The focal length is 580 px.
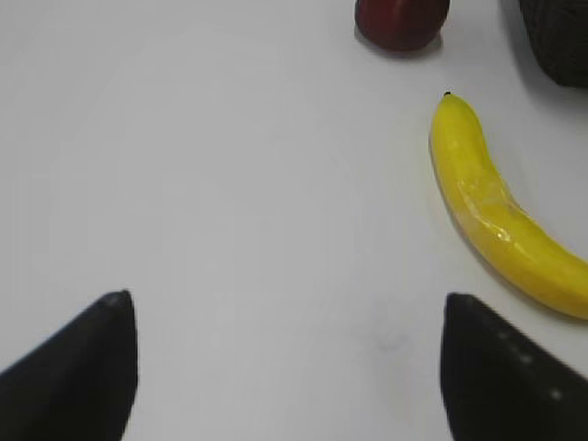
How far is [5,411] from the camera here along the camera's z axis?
7.6 cm

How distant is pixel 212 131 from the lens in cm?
45.9

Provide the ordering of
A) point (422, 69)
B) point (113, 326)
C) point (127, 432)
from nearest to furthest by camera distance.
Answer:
point (113, 326), point (127, 432), point (422, 69)

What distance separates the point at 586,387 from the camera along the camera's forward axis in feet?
0.283

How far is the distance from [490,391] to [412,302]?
0.295m

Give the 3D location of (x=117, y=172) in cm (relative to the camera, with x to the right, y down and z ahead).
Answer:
(-13.3, -3.6, 43.1)

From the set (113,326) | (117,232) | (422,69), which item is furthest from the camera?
(422,69)

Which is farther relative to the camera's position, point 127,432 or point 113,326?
point 127,432

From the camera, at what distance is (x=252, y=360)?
359 mm

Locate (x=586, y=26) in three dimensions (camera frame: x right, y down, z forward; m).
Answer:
(0.217, -0.144, 0.429)

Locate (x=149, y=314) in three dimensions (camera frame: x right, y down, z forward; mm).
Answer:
(-92, 60, 372)

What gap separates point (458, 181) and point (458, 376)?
311mm

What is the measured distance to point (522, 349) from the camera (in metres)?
0.096

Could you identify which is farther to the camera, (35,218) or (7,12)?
(7,12)

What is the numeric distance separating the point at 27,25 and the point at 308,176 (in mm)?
304

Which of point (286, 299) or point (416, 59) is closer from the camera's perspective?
point (286, 299)

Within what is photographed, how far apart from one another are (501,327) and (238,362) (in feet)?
0.893

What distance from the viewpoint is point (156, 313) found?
1.222 feet

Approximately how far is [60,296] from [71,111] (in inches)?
6.52

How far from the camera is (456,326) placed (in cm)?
11.2

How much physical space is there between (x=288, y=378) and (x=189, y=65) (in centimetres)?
28.6

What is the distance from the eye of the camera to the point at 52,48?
0.500 m

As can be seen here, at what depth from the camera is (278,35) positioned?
20.76 inches
